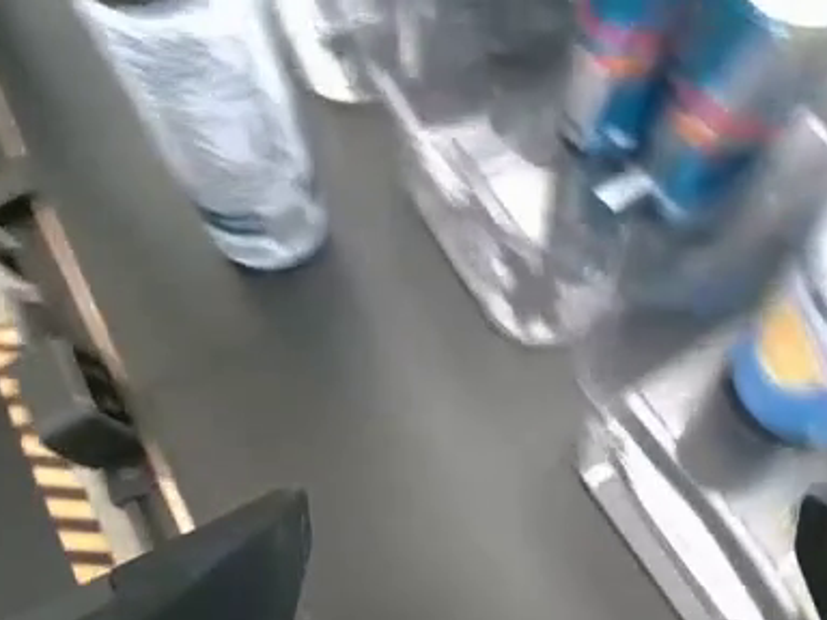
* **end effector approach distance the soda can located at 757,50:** 0.199 meters
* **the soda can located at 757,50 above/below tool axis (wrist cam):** up 0.084 meters
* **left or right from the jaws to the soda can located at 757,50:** right
